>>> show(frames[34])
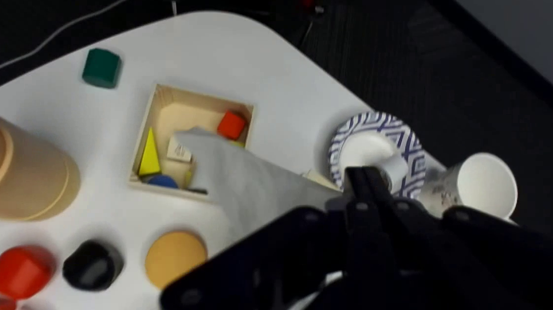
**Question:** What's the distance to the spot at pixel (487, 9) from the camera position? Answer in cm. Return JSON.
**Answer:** {"answer_cm": 147.5}

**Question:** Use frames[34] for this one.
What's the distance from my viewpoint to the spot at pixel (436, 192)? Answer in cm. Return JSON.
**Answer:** {"answer_cm": 49.6}

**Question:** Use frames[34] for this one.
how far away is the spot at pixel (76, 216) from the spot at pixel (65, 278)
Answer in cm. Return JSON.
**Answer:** {"answer_cm": 8.0}

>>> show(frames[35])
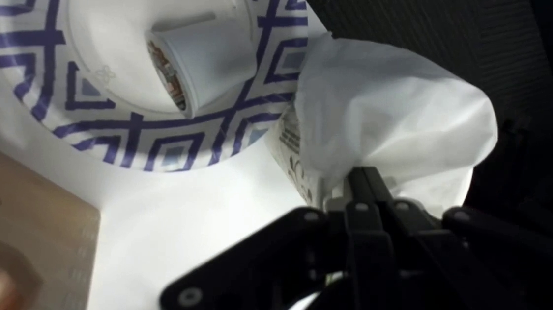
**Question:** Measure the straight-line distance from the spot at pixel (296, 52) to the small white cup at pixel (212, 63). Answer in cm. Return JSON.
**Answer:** {"answer_cm": 5.1}

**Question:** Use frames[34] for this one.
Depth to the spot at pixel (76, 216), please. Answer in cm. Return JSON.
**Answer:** {"answer_cm": 46.3}

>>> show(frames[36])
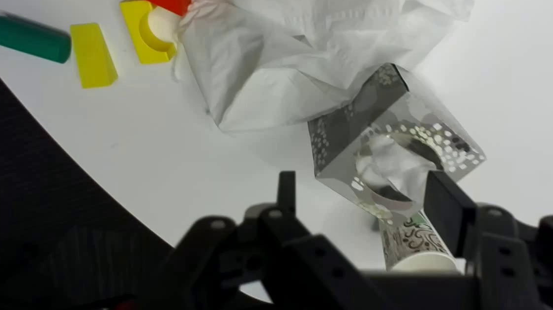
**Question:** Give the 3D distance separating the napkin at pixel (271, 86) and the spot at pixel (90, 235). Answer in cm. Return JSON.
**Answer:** {"answer_cm": 160.2}

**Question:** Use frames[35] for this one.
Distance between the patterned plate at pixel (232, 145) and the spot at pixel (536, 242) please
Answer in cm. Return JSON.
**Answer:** {"answer_cm": 14.9}

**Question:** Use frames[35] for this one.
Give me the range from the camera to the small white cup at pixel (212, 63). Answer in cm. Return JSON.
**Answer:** {"answer_cm": 18.5}

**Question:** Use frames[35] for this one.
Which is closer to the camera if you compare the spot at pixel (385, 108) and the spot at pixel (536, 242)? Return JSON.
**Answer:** {"answer": "spot at pixel (536, 242)"}

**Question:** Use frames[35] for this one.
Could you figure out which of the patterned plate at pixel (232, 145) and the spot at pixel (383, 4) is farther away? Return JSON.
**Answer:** {"answer": "spot at pixel (383, 4)"}

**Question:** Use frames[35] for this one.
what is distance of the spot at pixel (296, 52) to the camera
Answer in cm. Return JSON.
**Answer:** {"answer_cm": 20.6}

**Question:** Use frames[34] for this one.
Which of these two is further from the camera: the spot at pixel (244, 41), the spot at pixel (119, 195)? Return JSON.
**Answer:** {"answer": "spot at pixel (244, 41)"}

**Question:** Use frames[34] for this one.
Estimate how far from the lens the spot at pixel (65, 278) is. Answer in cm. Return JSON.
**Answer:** {"answer_cm": 41.2}

